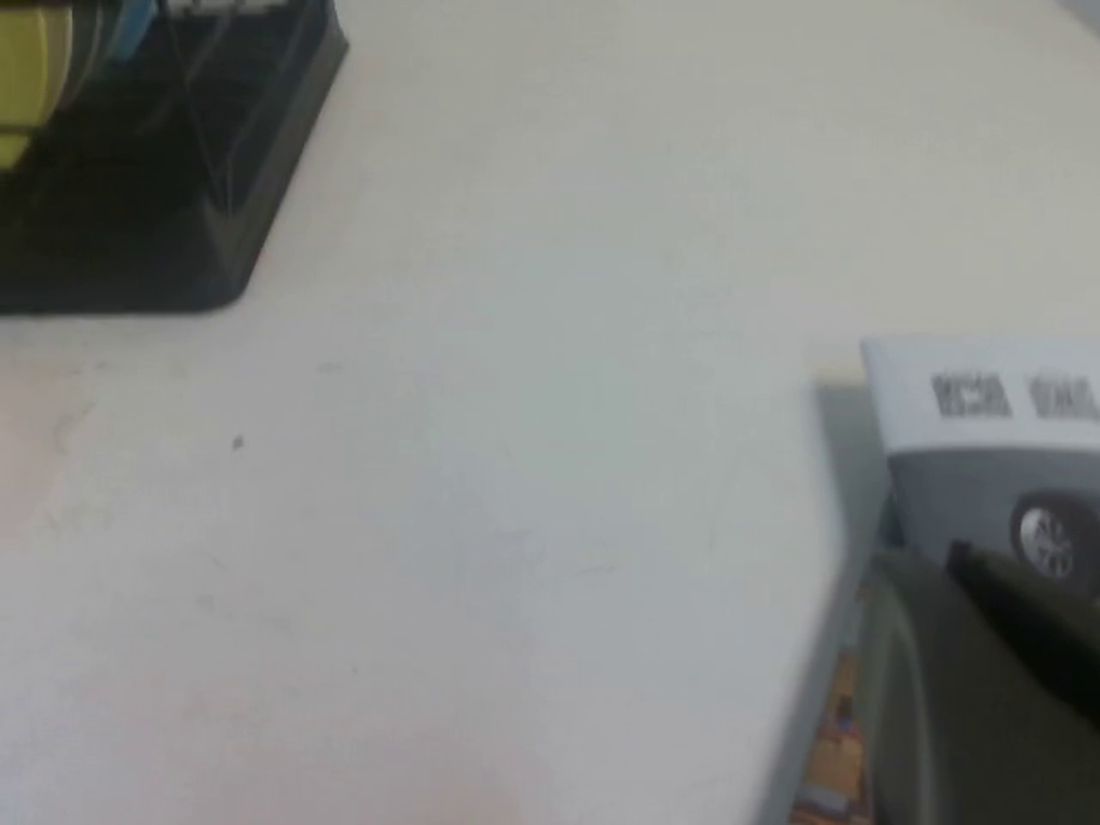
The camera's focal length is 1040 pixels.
Would the QR code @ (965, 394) mostly fit inside a crop of the image's right half? yes
Would the QR code have to move rightward in the picture to reach its centre? no
